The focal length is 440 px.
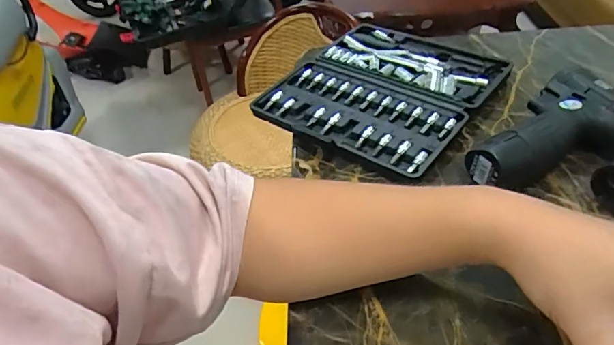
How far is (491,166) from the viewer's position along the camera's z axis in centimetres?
39.6

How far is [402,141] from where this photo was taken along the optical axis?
0.468 m

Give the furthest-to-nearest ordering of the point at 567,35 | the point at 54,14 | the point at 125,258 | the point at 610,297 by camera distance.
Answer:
the point at 54,14 > the point at 567,35 > the point at 610,297 > the point at 125,258

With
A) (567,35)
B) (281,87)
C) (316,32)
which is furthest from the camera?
(316,32)

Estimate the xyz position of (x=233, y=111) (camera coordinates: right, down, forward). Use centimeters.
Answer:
(-22.6, -18.8, 137.2)

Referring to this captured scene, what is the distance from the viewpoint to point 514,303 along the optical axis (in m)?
0.335

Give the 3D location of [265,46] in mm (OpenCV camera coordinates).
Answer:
(-130, -391, 1383)

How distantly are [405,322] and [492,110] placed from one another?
314mm

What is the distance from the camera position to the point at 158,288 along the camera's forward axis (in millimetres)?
243

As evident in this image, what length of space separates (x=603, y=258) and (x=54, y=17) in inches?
102.21

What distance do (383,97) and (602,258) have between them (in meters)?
0.318

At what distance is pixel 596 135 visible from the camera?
442mm

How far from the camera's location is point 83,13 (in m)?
2.528

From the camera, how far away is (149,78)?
2.135 m

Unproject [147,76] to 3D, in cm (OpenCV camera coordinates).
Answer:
(-78.7, -47.1, 218.8)

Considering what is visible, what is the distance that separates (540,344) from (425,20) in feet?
5.228

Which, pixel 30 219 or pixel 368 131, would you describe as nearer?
pixel 30 219

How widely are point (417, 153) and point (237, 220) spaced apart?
0.706 feet

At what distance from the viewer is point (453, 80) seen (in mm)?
535

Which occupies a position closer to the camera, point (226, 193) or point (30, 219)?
point (30, 219)

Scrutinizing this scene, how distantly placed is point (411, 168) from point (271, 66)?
42.27 inches

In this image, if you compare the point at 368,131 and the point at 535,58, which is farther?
the point at 535,58

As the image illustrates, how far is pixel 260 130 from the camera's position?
4.391 feet
